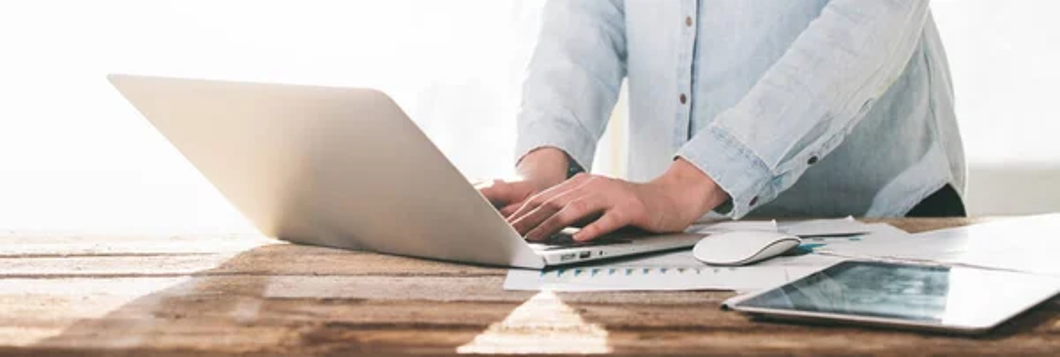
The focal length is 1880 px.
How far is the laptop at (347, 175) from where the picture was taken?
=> 1.43 meters
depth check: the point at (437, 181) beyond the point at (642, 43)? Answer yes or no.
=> no
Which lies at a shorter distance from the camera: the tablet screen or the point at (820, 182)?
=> the tablet screen
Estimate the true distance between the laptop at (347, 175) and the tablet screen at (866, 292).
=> 0.42 meters
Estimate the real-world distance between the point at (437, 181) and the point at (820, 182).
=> 0.66 meters
